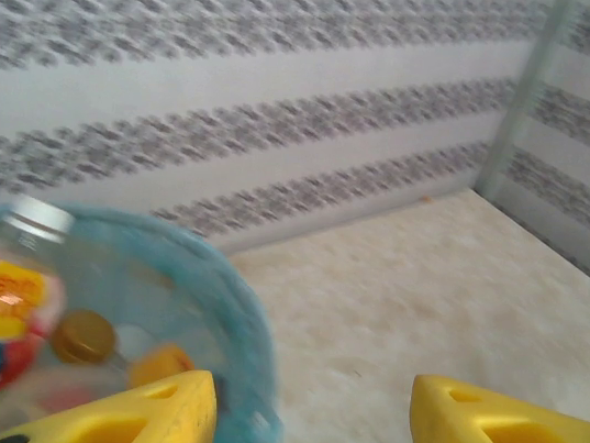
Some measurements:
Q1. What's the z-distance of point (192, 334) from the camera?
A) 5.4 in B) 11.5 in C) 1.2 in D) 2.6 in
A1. B

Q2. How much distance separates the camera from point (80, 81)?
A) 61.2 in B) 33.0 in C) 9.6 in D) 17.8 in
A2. D

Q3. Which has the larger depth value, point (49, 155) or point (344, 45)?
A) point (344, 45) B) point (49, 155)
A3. A

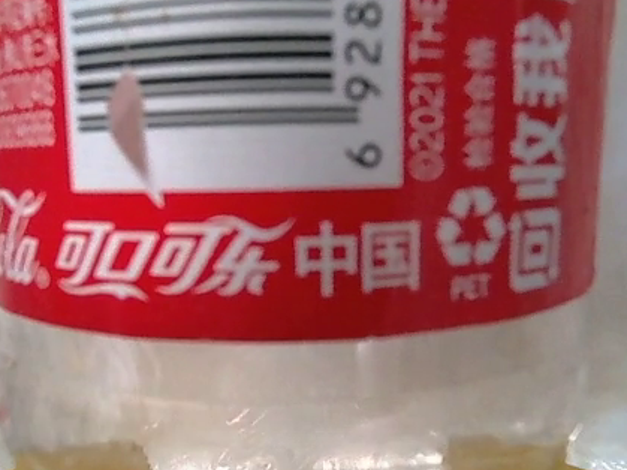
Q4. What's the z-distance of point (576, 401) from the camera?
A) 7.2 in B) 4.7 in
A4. B

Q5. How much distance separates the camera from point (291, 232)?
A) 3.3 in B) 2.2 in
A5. B

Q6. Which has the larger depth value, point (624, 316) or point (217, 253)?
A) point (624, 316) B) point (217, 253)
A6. A

